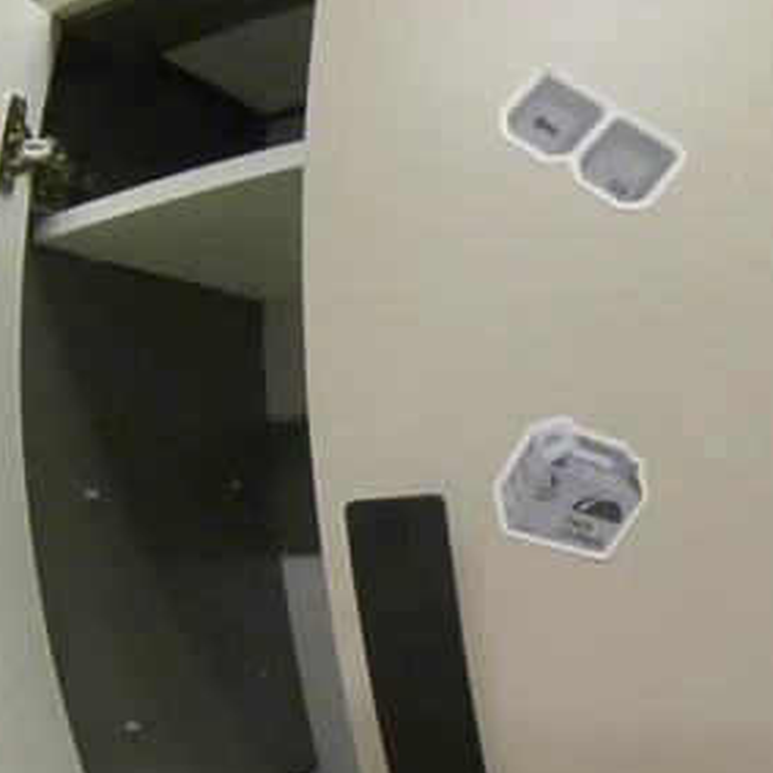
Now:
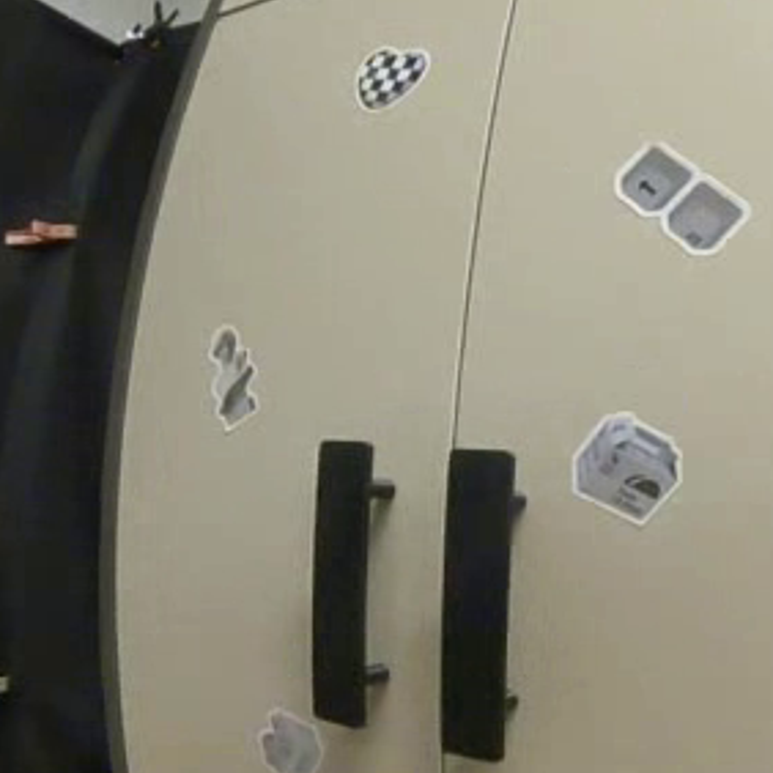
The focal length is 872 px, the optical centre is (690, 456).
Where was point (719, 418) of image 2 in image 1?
[669, 377]
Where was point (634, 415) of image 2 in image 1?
[568, 397]
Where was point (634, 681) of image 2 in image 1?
[634, 690]
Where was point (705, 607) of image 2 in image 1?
[700, 599]
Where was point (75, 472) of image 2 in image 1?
out of view
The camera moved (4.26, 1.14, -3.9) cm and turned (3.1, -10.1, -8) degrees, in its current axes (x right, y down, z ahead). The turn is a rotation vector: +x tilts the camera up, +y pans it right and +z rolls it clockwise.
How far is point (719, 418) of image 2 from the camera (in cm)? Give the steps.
Match in image 1: (669, 377)
Lens distortion: too large to triangulate
Depth by eye: about 35.1 cm
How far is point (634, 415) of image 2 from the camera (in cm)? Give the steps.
Match in image 1: (568, 397)
Lens distortion: too large to triangulate
Depth by eye: about 36.1 cm
